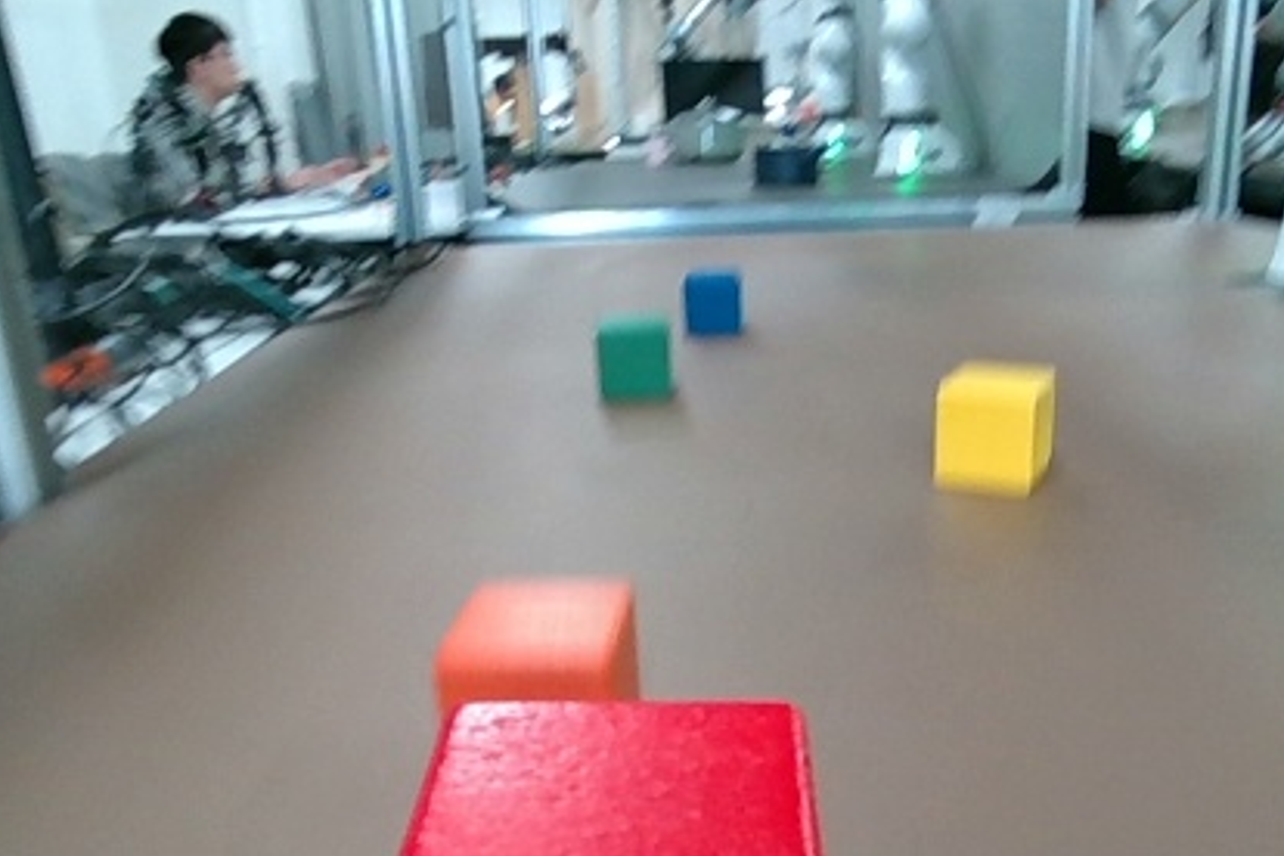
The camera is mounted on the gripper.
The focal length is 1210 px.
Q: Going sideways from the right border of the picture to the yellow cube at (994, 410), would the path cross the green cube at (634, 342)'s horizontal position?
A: no
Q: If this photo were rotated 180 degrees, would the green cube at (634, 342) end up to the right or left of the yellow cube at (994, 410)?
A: right
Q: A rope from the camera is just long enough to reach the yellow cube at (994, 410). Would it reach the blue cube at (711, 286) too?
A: no
